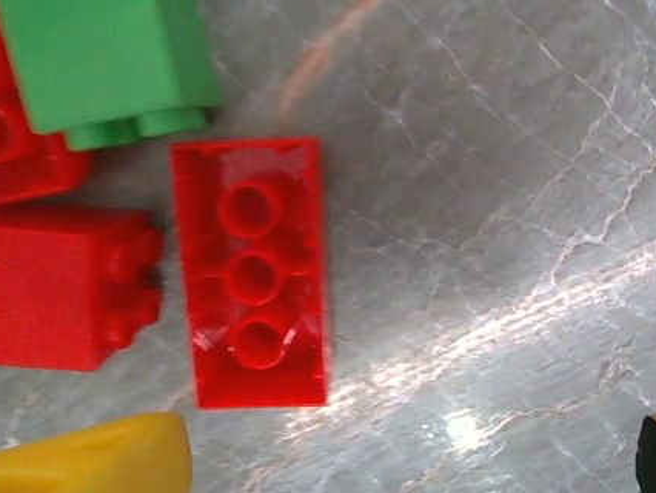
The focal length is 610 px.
Increasing the gripper's distance from the red lego at (x=250, y=197) requires a lateral move to the right.
Gripper direction (vertical, image) to get away from the red lego at (x=250, y=197): down.
